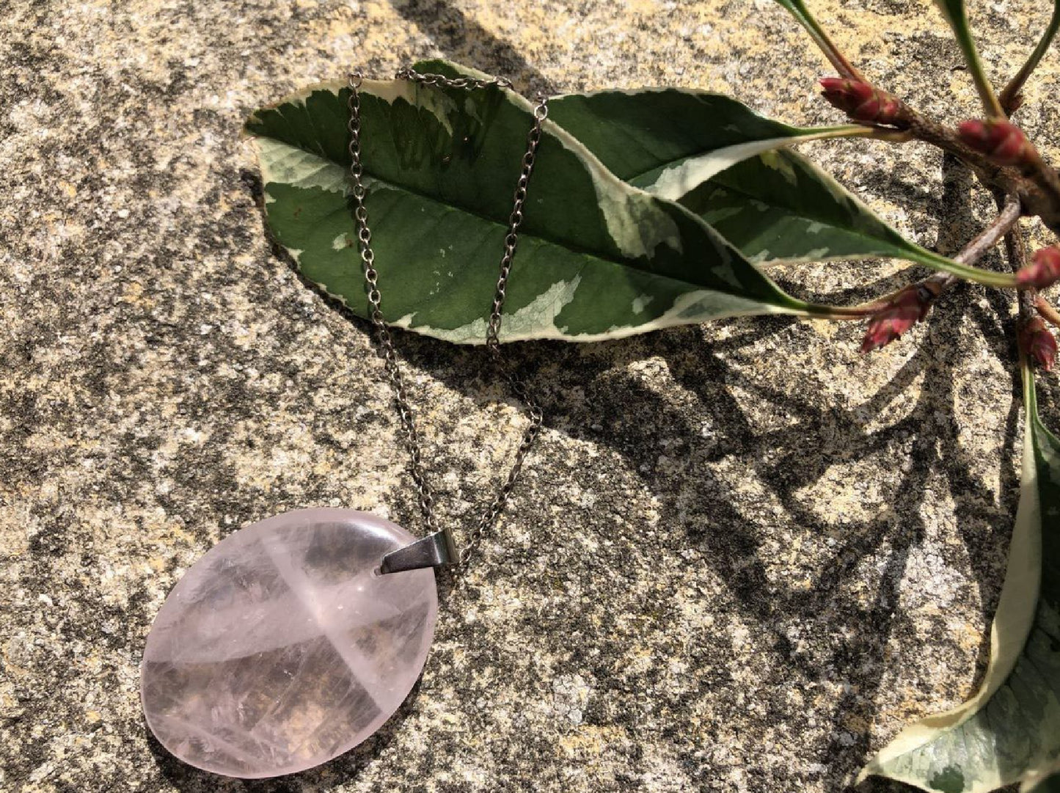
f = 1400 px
<question>How much jaw opening does the leaf with white edge seen at [466, 216] require? No need to be exact.</question>
<answer>36 mm</answer>
<question>What is the longest dimension of the necklace seen at [316, 583]? No need to be exact.</question>
<answer>102 mm</answer>
<question>In this picture, how far from the camera is the pendant clasp seen at [422, 554]? No need to be exact.</question>
<answer>195 mm</answer>
<question>how long the pendant clasp seen at [422, 554] in real life
No need to be exact.</question>
<answer>11 mm</answer>
<question>I need the length of the silver chain seen at [493, 314]. No need to be exact.</question>
<answer>70 mm</answer>
<question>Looking at this photo, what's the depth of the leaf with white edge seen at [466, 216]? No need to be exact.</question>
<answer>202 mm</answer>
